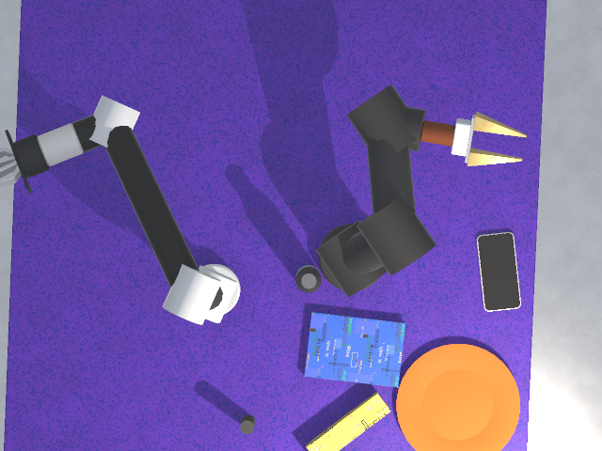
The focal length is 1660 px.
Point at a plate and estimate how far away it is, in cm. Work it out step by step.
Pixel: (458, 400)
Edges: (397, 397), (518, 397)
Size in pixels = 518 - 397 = 121 px
Actual size ~ 25.0 cm
Depth = focal length * actual size / size in pixels = 1660 * 25.0 / 121 = 343.0 cm
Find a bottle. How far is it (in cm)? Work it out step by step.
Pixel: (308, 278)
Edges: (308, 265), (308, 292)
Size in pixels = 292 - 265 = 27 px
Actual size ~ 5.5 cm
Depth = focal length * actual size / size in pixels = 1660 * 5.5 / 27 = 338.1 cm
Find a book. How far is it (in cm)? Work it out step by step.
Pixel: (355, 349)
Edges: (308, 344), (401, 355)
Size in pixels = sqrt((401 - 308)**2 + (355 - 344)**2) = 94 px
Actual size ~ 19.3 cm
Depth = focal length * actual size / size in pixels = 1660 * 19.3 / 94 = 340.8 cm
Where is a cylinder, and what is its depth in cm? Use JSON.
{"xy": [247, 424], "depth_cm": 334.9}
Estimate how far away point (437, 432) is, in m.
3.43
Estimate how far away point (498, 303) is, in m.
3.42
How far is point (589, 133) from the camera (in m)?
4.09
